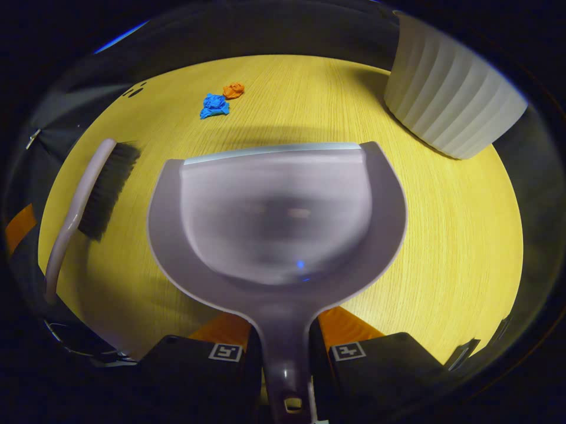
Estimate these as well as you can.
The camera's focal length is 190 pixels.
In this image, the depth of the dustpan near 277,218 is roughly 15 cm.
Between the surface at 189,87 and the surface at 408,138, the nearer to the camera turns out to be the surface at 408,138.
Relative to the surface at 217,244, the surface at 278,79 is further back by 10 cm.
The camera is separated from the surface at 178,196 by 16 cm.
Comparing the surface at 425,161 and the surface at 426,283, the more distant object is the surface at 425,161.
The direct distance between the dustpan near 277,218 and the surface at 189,87 works out to 35 cm.
